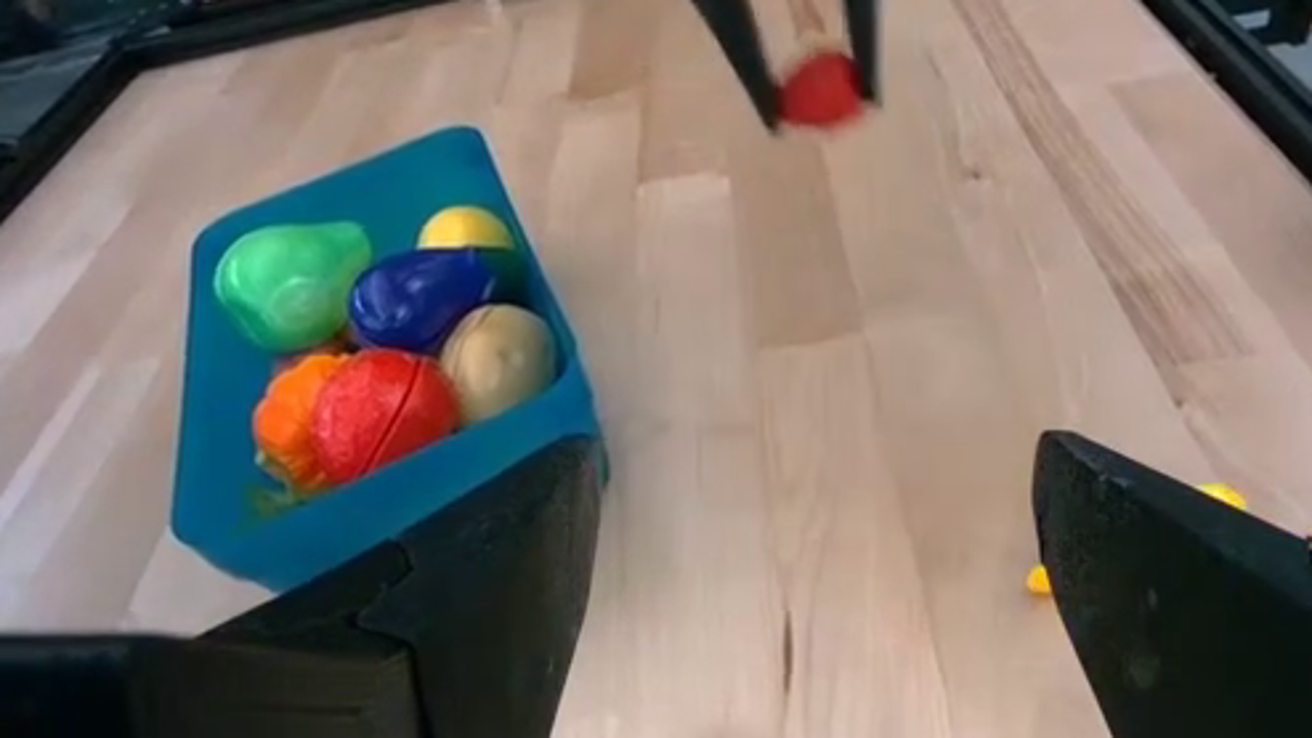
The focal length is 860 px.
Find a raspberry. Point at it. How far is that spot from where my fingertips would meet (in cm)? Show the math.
Where the fingertips would meet: pixel (802, 484), depth ≈ 11.0 cm
Raspberry: pixel (819, 91), depth ≈ 23.8 cm
Ahead = object depth − fingertip depth = 23.8 − 11.0 = 12.8 cm
Right of the fingertips ≈ 1.7 cm
Down from the fingertips ≈ -8.6 cm
Distance = √(ahead² + right² + down²) = √(12.8² + 1.7² + (-8.6)²) = 15.5 cm
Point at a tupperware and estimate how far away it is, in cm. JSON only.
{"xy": [397, 484], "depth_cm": 24.3}
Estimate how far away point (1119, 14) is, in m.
0.46
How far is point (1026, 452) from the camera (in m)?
0.28
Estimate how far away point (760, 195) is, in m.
0.40
